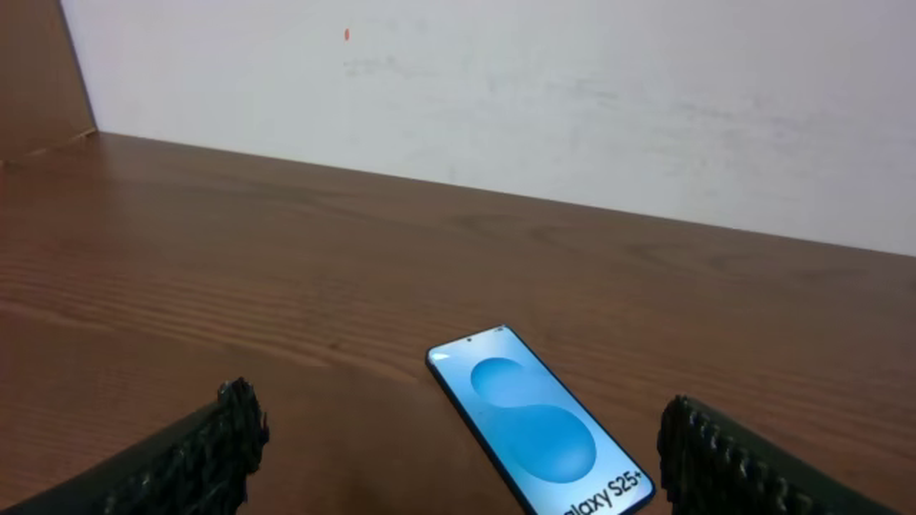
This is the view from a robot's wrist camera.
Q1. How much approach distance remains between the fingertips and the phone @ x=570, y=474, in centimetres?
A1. 11.2 centimetres

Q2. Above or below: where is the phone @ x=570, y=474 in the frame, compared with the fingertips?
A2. below

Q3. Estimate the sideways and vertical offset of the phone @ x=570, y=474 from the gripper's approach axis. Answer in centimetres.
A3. 6.2 centimetres to the right, 15.5 centimetres down

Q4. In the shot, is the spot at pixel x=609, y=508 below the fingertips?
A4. yes

